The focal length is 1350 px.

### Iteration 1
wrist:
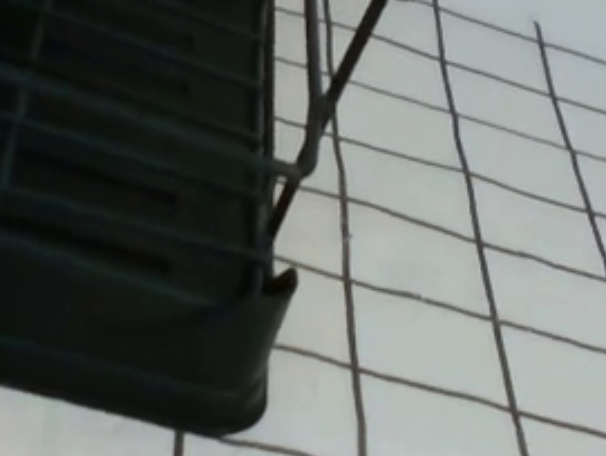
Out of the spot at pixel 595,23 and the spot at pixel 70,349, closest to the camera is the spot at pixel 70,349.
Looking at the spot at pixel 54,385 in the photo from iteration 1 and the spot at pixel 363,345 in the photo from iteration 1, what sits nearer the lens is the spot at pixel 54,385 in the photo from iteration 1.
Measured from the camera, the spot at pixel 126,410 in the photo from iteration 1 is 302 mm away.

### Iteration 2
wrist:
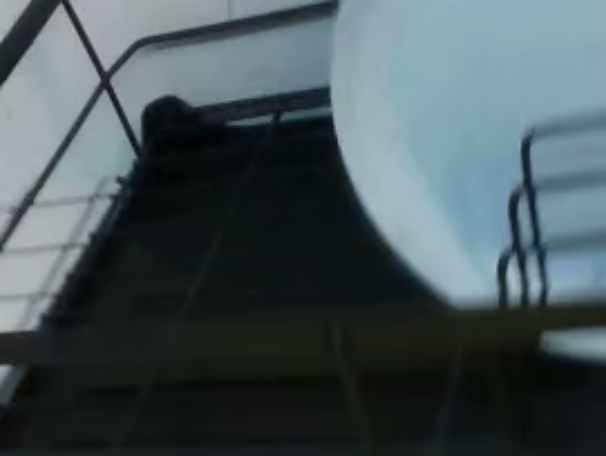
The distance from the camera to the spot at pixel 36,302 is 670 mm.
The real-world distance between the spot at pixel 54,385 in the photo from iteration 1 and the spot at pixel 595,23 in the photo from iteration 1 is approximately 331 mm.
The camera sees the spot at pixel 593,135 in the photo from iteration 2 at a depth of 482 mm.
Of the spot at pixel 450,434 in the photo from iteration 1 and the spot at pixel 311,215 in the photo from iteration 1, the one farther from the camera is the spot at pixel 311,215 in the photo from iteration 1.
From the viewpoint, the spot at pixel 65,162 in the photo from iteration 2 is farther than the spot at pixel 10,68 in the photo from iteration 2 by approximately 160 mm.
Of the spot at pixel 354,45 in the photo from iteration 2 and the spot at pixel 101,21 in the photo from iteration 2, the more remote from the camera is the spot at pixel 101,21 in the photo from iteration 2.
